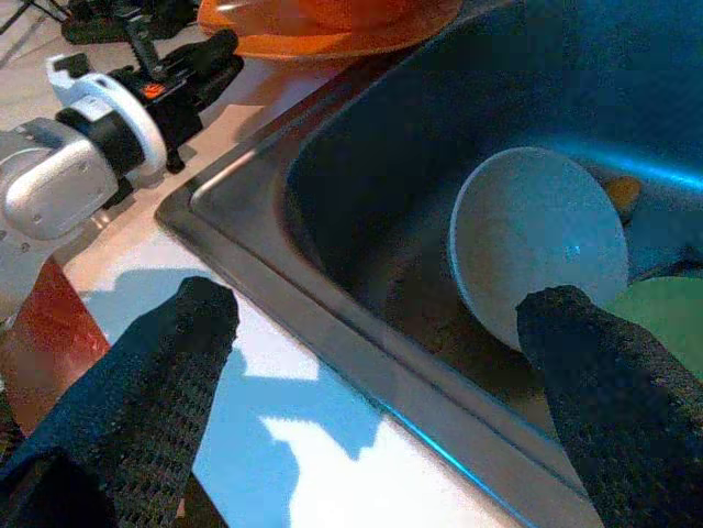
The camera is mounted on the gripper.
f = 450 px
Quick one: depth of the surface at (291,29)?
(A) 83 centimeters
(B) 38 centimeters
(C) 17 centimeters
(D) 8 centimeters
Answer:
B
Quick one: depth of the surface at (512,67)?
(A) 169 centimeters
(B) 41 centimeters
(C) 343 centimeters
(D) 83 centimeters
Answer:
B
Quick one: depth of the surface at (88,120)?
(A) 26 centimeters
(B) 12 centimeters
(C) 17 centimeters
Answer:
A
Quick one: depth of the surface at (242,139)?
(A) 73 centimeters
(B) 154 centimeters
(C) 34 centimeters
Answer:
C
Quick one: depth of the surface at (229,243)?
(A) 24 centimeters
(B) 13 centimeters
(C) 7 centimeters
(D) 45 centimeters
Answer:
A
